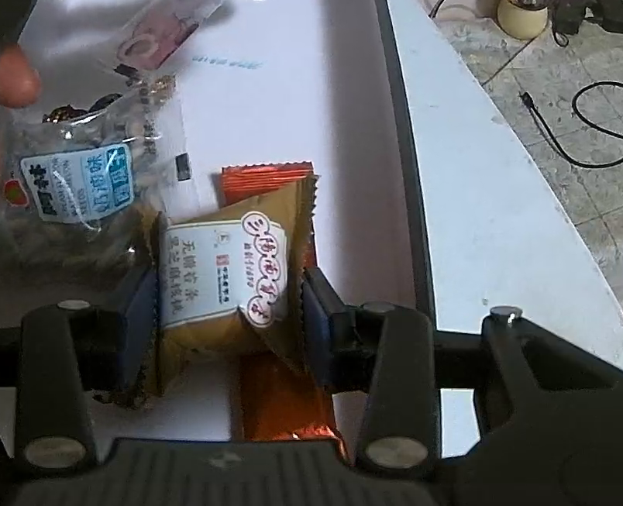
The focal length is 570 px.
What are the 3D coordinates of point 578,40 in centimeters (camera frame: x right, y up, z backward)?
(41.3, 29.6, -76.6)

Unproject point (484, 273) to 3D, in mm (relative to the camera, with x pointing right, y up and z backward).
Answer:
(62, -9, -202)

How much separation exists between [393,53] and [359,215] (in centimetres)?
6.1

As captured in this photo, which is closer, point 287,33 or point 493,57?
point 287,33

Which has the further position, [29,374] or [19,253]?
[19,253]

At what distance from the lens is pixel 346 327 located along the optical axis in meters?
0.11

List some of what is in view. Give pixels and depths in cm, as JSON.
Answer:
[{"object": "brown packet", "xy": [220, 270], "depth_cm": 13.6}, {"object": "box", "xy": [398, 155], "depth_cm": 19.1}]

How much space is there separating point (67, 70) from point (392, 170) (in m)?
0.17

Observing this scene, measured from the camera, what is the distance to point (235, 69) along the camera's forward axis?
0.25 m

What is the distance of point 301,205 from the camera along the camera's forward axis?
5.88 inches

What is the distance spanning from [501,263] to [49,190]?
0.17 meters

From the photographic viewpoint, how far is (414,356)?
0.282ft

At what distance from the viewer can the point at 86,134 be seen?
0.19m

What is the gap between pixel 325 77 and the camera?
0.813 feet

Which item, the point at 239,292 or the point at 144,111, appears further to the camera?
the point at 144,111

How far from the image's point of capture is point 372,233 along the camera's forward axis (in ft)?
0.68

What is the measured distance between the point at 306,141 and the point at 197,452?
183 mm

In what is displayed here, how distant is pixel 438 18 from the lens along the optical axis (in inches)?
30.67
